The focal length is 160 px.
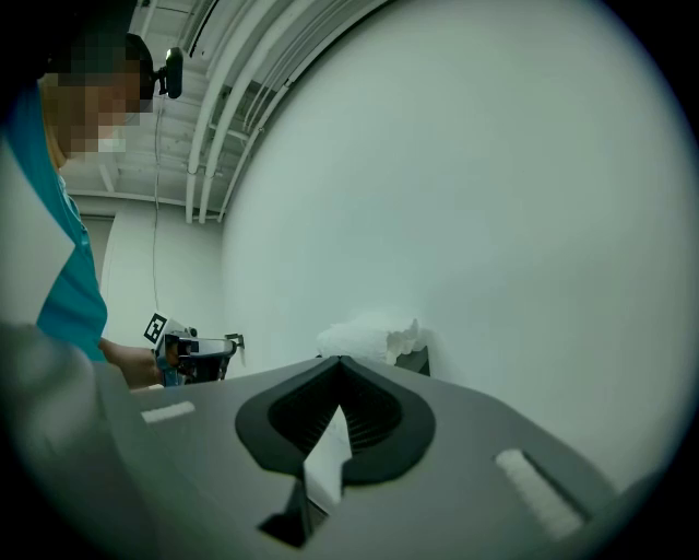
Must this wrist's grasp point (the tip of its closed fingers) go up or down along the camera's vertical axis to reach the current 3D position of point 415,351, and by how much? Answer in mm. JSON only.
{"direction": "down", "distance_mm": 64}

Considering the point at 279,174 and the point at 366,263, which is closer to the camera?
the point at 366,263

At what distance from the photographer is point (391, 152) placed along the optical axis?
28.7 cm

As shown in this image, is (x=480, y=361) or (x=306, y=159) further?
(x=306, y=159)

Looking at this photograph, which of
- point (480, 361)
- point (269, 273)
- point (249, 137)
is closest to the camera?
point (480, 361)

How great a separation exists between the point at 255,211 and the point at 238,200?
2.292 ft

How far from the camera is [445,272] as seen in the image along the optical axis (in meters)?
0.226

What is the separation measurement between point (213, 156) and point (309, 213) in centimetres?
135.8

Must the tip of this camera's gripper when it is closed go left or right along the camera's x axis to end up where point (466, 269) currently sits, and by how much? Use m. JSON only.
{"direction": "right", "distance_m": 0.177}

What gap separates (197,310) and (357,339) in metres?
2.161

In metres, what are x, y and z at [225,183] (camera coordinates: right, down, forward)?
(-1.495, -1.152, 1.586)

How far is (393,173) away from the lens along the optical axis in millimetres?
285

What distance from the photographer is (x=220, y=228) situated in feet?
6.236

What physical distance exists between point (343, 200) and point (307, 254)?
0.183 m

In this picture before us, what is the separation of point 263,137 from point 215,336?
6.738 ft

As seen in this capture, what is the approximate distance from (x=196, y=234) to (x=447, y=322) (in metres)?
2.634

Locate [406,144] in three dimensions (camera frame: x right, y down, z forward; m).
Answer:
(0.118, -0.261, 0.263)

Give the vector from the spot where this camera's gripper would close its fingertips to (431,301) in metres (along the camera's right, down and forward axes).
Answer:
(0.138, -0.015, 0.131)

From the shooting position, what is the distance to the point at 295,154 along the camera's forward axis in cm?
56.7

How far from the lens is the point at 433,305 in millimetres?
235

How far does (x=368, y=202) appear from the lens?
32.6 cm

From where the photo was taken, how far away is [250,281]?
83.5 cm

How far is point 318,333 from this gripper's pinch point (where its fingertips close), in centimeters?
33.8

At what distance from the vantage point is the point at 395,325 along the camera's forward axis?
27.2cm

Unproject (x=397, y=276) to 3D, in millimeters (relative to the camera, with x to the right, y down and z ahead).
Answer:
(87, -1, 281)

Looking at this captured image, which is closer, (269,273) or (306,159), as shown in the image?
(306,159)

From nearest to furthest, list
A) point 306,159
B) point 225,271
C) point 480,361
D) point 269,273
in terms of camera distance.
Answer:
point 480,361 < point 306,159 < point 269,273 < point 225,271
